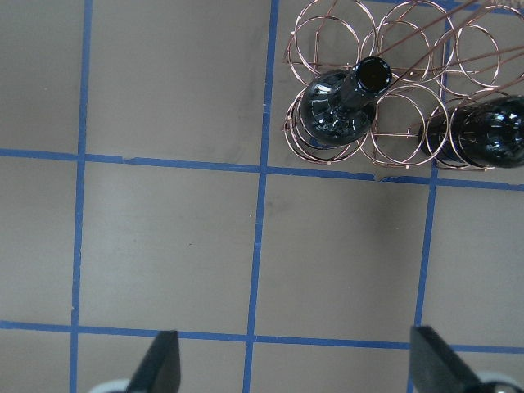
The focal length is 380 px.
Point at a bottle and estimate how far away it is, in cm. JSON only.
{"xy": [339, 100], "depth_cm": 32.6}
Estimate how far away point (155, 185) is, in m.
0.514
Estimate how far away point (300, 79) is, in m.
0.483
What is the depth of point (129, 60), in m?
0.499
